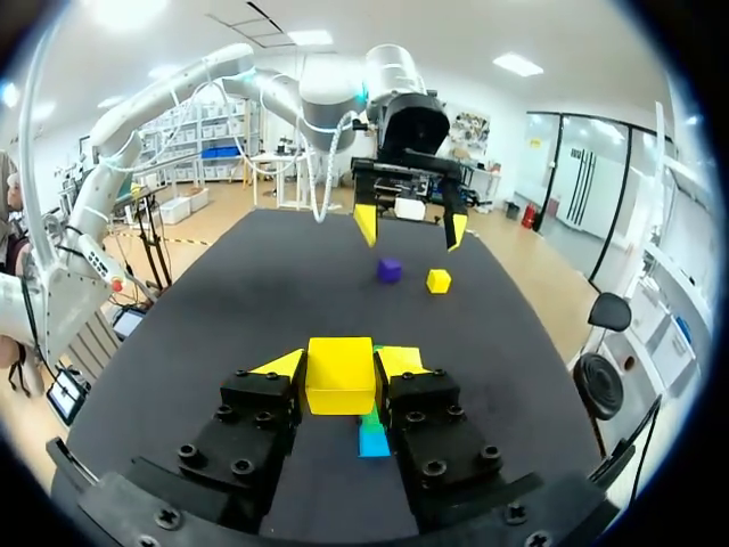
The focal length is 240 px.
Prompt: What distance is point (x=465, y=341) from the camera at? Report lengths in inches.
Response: About 12.0 inches.

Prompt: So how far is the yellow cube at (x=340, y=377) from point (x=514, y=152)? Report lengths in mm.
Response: About 5181 millimetres.

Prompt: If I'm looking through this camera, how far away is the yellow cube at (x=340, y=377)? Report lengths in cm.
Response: About 9.3 centimetres.

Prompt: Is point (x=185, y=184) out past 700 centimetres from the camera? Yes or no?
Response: No.

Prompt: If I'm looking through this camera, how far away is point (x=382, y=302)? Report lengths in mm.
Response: About 367 millimetres.

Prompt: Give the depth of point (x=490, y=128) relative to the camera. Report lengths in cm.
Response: About 335.8 centimetres.

